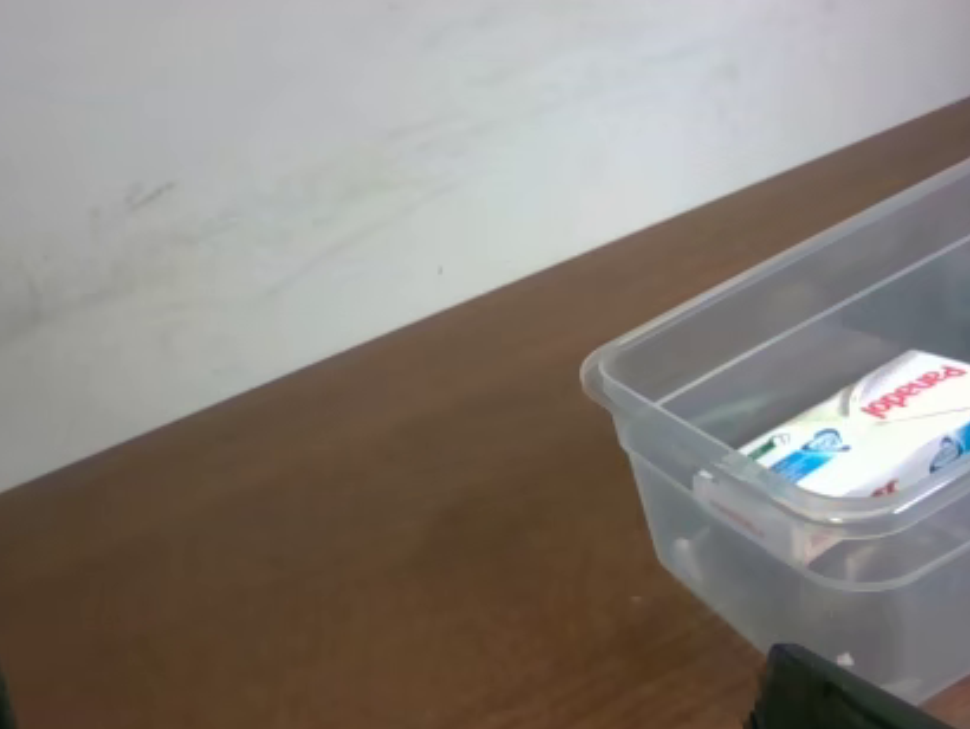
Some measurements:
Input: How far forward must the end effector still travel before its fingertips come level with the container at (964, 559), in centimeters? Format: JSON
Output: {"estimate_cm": 10.7}
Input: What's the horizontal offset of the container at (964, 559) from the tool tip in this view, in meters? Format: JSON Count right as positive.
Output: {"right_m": 0.164}
